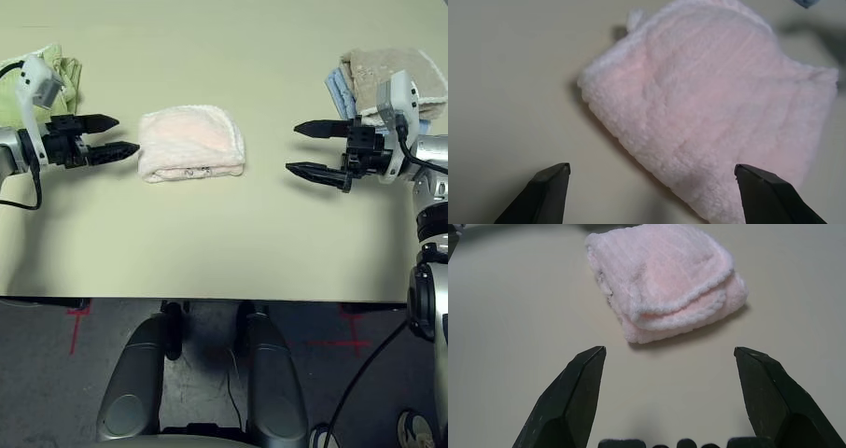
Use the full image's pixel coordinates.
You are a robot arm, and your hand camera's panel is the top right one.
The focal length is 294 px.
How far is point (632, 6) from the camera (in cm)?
24.5
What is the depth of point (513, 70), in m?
0.172
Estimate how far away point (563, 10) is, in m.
0.211
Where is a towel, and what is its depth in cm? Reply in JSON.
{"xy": [714, 121], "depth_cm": 17.1}
